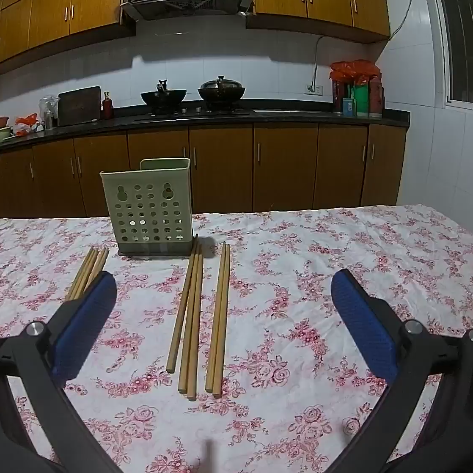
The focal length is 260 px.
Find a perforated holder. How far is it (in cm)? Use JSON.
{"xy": [149, 199], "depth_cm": 37.3}
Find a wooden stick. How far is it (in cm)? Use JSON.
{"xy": [171, 365], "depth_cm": 21.7}
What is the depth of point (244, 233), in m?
0.48
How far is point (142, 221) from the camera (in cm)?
39.2
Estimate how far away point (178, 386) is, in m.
0.19
